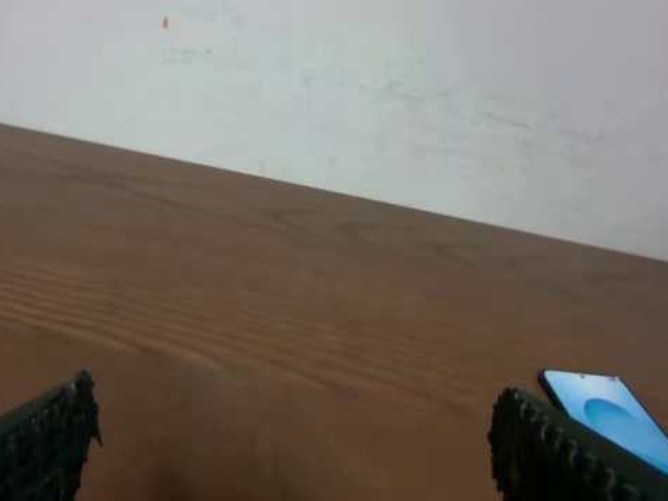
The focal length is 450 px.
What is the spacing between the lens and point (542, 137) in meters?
0.595

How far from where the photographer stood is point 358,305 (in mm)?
417

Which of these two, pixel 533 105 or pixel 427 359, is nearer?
pixel 427 359

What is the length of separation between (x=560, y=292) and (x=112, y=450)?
477 mm

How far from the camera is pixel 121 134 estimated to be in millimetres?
572

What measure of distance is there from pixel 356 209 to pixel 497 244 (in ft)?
0.614

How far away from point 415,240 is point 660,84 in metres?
0.344

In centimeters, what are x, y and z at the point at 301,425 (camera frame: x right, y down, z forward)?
(-2.2, 11.3, 29.1)

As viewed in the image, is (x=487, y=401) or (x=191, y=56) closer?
(x=487, y=401)

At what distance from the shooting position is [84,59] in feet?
1.716

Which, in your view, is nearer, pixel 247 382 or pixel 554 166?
pixel 247 382

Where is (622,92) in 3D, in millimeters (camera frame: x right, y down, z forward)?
(345, -190, 570)

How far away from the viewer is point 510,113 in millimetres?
579

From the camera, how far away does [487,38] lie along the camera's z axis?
1.750 feet

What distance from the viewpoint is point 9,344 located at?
28.1 centimetres

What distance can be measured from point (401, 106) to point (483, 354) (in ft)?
1.050

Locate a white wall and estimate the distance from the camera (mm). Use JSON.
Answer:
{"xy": [405, 96], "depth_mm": 564}

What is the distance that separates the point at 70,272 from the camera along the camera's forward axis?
355 millimetres
